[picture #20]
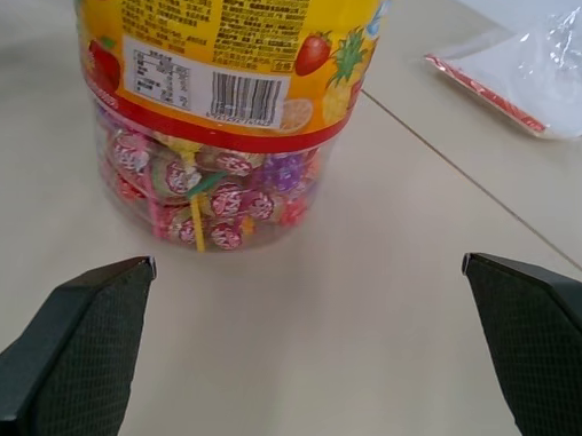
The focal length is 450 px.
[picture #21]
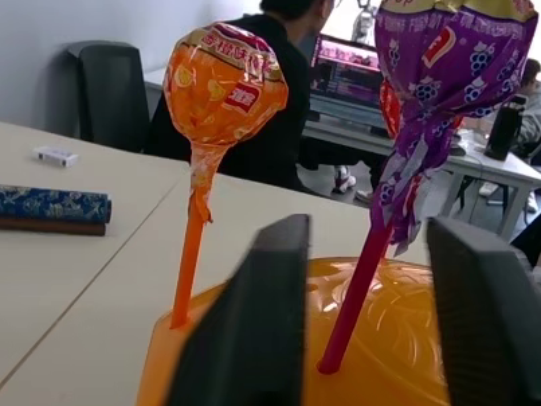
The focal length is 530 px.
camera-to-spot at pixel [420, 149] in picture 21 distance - 118 millimeters.
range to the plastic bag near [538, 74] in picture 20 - 419 millimeters.
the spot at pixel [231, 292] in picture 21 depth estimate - 74 millimeters.
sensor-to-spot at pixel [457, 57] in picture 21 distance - 108 millimeters.
